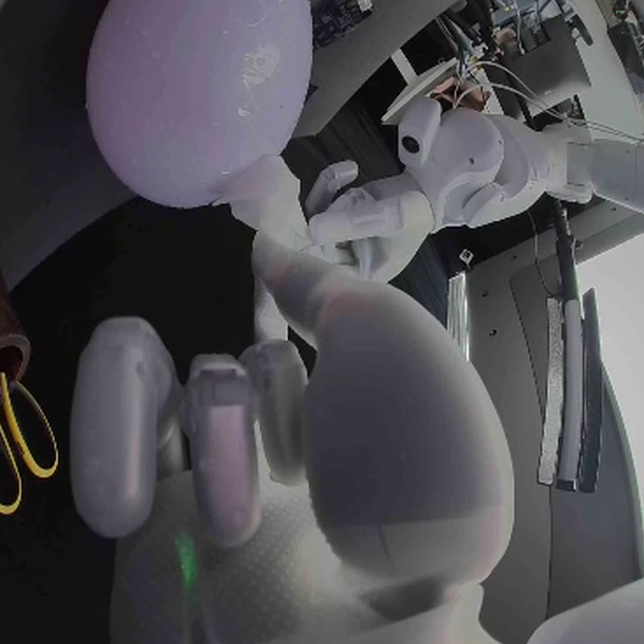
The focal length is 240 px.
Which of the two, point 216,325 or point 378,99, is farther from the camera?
point 378,99

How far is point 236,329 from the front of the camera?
0.693 metres

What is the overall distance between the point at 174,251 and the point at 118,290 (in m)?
0.187

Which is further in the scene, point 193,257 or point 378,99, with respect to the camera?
point 378,99

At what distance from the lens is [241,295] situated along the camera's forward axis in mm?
730

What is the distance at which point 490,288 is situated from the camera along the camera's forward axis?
89.14 inches

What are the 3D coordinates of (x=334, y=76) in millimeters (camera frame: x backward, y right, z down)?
(-416, 30, -433)

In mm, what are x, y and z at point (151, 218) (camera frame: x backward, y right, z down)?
(-553, -488, -245)

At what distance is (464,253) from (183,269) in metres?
3.077

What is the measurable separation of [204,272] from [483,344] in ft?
7.413

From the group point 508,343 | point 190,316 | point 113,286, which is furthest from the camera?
point 508,343

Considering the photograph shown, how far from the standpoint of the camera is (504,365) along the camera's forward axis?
5.279 feet

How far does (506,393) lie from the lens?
1454 mm

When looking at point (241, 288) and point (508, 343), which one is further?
point (508, 343)

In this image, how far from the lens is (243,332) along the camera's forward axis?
0.707 m

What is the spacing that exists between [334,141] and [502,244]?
2349 millimetres

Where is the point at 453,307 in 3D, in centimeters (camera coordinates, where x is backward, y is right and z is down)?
(-252.0, 153.6, -14.0)

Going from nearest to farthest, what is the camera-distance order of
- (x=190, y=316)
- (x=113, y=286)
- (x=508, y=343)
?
(x=113, y=286), (x=190, y=316), (x=508, y=343)

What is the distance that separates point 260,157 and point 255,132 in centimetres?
1.7

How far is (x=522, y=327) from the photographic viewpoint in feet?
5.472

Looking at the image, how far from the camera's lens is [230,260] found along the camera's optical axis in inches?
28.61

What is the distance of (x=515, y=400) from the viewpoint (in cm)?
136.5

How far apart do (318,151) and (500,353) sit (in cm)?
191.0
